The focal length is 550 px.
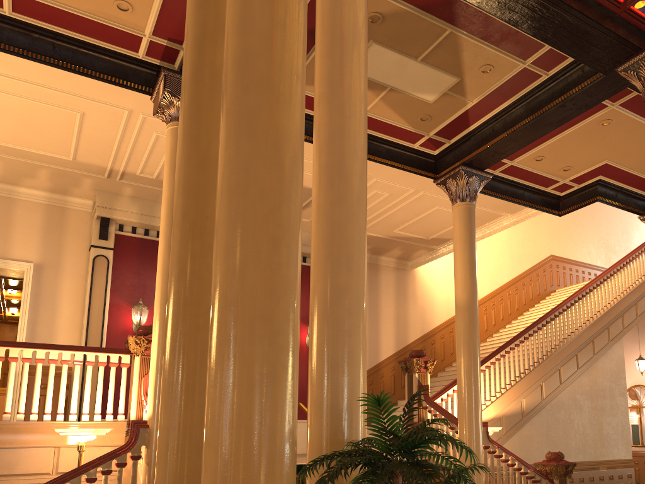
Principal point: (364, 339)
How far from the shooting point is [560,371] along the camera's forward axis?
1103 centimetres

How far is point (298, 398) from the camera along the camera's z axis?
11785 mm

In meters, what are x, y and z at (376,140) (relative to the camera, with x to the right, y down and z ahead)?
(0.13, -2.91, 8.02)

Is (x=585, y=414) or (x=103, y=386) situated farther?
(x=585, y=414)

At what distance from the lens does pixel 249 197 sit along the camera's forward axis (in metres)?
2.08

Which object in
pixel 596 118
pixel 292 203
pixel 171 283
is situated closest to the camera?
pixel 292 203

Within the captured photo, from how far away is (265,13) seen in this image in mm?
2223

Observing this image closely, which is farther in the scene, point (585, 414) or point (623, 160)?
point (585, 414)

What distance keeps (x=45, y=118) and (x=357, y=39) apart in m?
6.18

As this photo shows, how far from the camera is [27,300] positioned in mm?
9536

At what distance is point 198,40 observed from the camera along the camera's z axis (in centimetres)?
300

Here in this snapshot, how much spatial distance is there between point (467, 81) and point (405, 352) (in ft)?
25.6

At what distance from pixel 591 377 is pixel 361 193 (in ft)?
31.5

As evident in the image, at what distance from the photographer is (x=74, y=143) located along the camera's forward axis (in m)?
8.27

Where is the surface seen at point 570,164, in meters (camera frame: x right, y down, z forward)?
(3.29, -2.85, 8.89)

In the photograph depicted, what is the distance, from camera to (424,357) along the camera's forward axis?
354 inches

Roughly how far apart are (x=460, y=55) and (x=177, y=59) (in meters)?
3.26

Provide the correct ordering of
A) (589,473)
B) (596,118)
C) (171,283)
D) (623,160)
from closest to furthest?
(171,283), (596,118), (623,160), (589,473)

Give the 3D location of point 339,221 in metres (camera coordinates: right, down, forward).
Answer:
(-0.17, -0.71, 3.27)

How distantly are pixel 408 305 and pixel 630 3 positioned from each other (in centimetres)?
903

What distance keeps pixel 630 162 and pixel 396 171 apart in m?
3.79

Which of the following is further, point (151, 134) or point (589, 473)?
point (589, 473)

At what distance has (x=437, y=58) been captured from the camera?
635 centimetres
